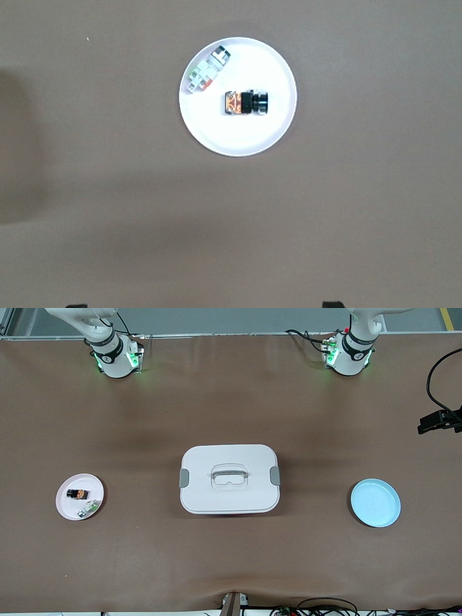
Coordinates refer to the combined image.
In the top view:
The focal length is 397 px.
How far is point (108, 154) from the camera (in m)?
0.653
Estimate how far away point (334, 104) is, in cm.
63.5
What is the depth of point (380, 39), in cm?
61.9
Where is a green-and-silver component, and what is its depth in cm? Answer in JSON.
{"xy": [207, 70], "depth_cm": 59.8}
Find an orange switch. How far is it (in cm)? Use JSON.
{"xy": [245, 103], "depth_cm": 61.7}
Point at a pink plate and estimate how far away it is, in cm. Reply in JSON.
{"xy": [238, 139], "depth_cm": 64.4}
